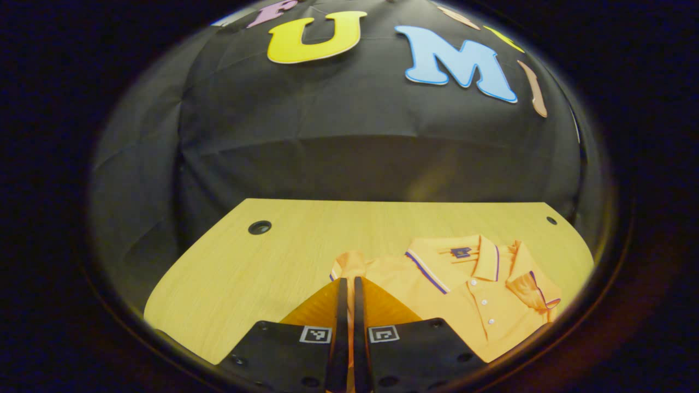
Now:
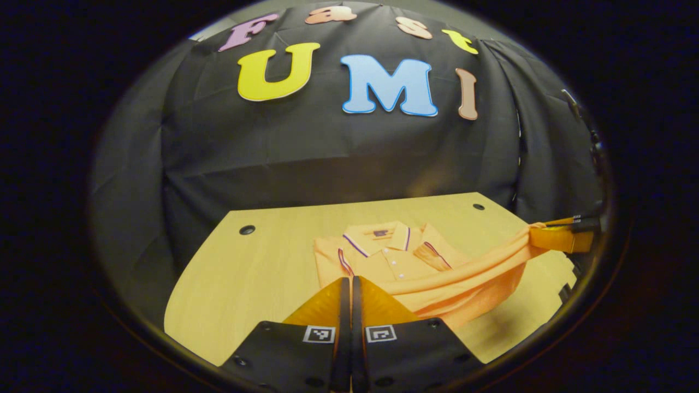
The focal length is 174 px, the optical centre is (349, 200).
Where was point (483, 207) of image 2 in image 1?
[555, 222]
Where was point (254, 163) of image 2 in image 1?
[282, 138]
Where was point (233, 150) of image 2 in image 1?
[256, 121]
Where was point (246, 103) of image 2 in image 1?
[276, 68]
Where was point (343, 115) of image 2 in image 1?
[406, 85]
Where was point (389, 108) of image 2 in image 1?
[464, 83]
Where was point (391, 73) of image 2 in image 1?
[457, 48]
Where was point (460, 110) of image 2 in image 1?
[533, 103]
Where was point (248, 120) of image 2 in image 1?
[279, 86]
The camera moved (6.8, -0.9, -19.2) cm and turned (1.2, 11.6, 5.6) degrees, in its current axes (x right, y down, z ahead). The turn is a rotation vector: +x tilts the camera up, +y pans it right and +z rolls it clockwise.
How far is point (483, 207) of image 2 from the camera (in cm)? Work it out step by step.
Same point in image 1: (555, 222)
Lens distortion: too large to triangulate
Estimated depth: about 59.0 cm
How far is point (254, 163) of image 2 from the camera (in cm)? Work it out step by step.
Same point in image 1: (282, 138)
Lens distortion: too large to triangulate
Estimated depth: about 60.7 cm
